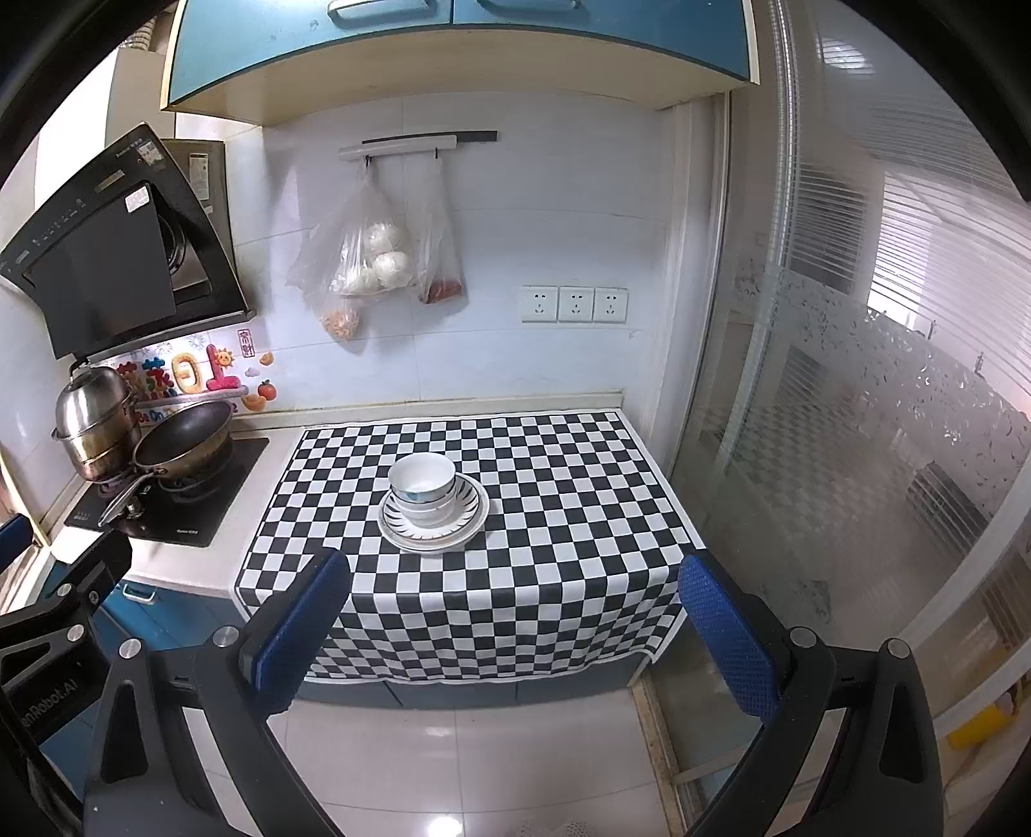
After flipping this image so left swaps with right, is the dark frying pan at (187, 437) on the left or right?
Options: left | right
right

From a fixed spot the same distance from both, which of the black-and-white checkered cloth at (567, 579) or the white bowl at (420, 478) would need more zoom to fill the frame?
Options: the black-and-white checkered cloth | the white bowl
the white bowl

Going by the picture, should the dark frying pan at (187, 437) be shifted right or left to make it less off-centre?
Options: right | left
right

